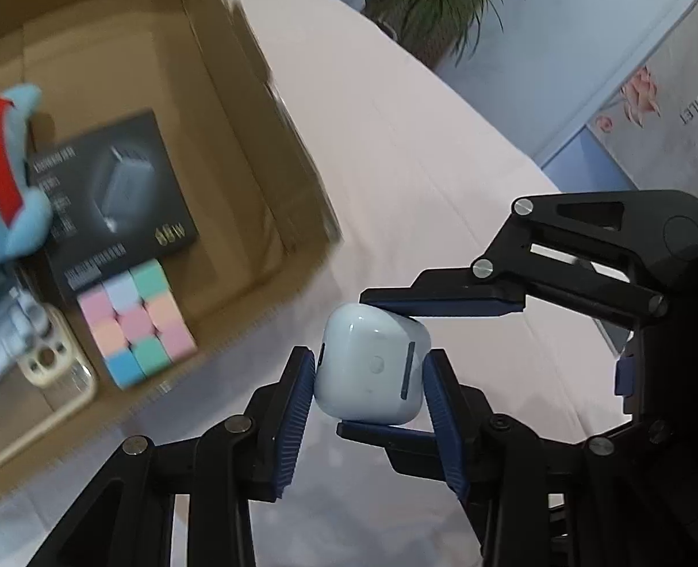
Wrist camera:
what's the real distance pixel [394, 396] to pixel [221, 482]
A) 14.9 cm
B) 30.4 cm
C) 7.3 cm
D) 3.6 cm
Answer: C
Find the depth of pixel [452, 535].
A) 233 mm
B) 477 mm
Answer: A
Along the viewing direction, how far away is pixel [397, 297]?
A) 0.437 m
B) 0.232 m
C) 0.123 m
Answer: C
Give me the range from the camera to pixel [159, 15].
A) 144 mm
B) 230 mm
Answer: B
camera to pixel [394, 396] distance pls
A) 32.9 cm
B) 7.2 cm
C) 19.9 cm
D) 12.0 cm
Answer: D
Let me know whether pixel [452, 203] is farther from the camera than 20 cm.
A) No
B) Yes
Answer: B
